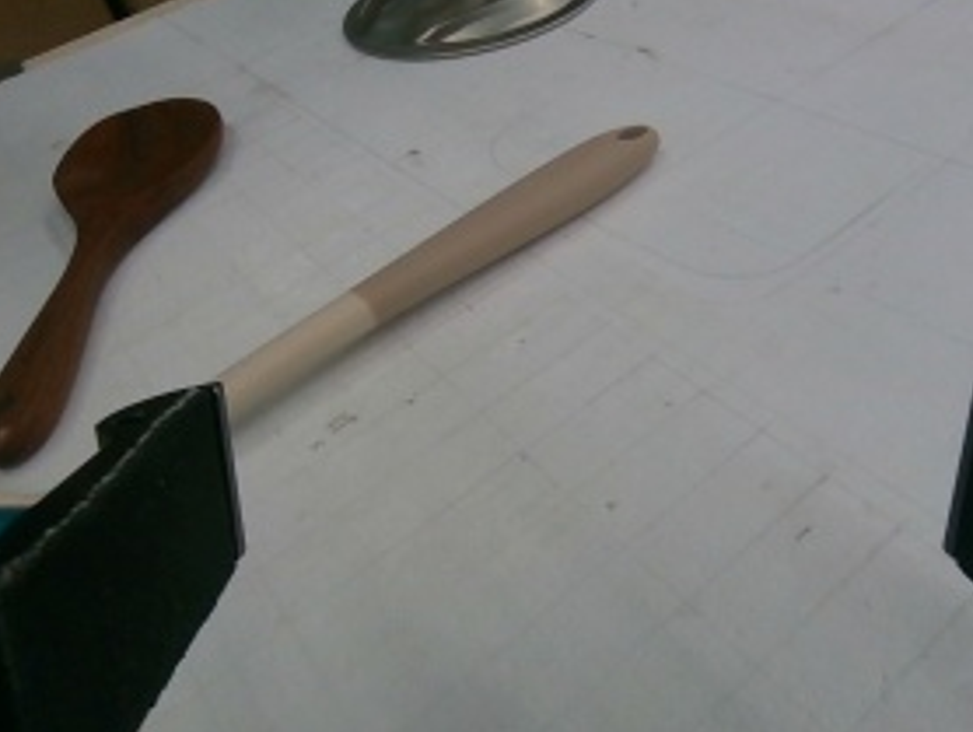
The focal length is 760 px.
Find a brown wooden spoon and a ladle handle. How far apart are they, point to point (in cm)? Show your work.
Brown wooden spoon: at (138, 162), depth ~ 33.3 cm
Ladle handle: at (22, 404), depth ~ 23.3 cm
Difference in the image plane ~ 10.4 cm
Depth difference = 33.3 - 23.3 = 10.0 cm
Total distance = sqrt(difference in the image plane**2 + depth difference**2) = sqrt(10.4**2 + 10.0**2) = 14.4 cm
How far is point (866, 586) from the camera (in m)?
0.162
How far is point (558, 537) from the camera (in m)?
0.183
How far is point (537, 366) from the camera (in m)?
0.223
